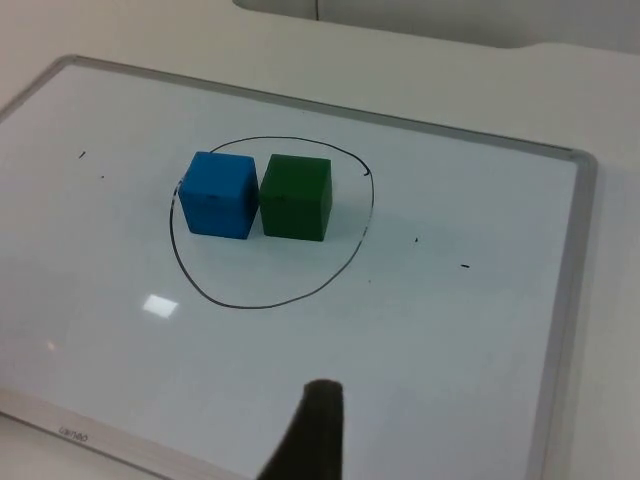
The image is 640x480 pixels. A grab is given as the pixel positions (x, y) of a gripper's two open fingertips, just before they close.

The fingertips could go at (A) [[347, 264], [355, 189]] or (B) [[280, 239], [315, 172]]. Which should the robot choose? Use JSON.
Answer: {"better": "B", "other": "misses"}

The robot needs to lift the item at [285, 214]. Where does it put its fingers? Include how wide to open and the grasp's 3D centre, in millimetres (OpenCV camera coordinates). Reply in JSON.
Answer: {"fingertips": [[254, 221], [333, 221]], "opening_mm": 64, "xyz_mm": [-20, -29, 491]}

